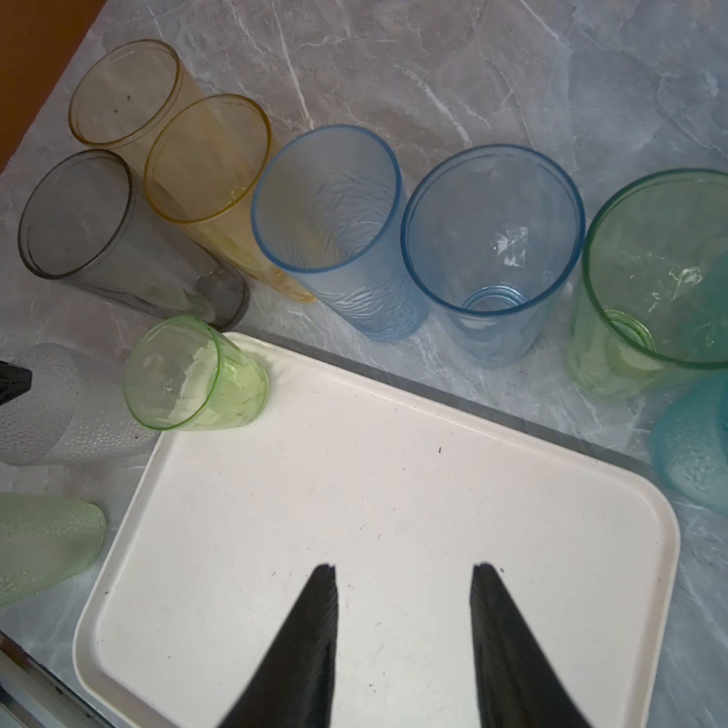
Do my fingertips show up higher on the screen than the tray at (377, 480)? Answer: No.
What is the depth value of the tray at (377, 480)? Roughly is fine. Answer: It's 306 millimetres away.
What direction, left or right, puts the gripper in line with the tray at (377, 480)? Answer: Pretty sure it's left.
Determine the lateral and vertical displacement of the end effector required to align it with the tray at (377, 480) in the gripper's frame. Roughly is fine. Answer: You'd move 22 millimetres to the left and 130 millimetres down.
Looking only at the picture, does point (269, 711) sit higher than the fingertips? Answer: No.
